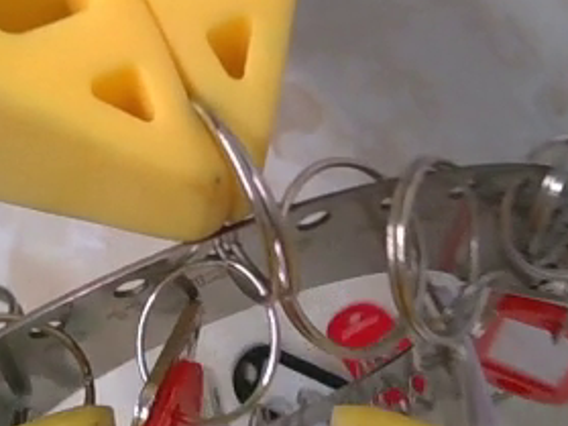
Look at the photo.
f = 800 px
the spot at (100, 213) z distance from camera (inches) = 3.4
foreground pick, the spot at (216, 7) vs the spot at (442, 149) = spot at (216, 7)
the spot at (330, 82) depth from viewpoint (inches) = 12.6
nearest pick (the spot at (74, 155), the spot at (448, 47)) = spot at (74, 155)
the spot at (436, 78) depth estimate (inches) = 12.7
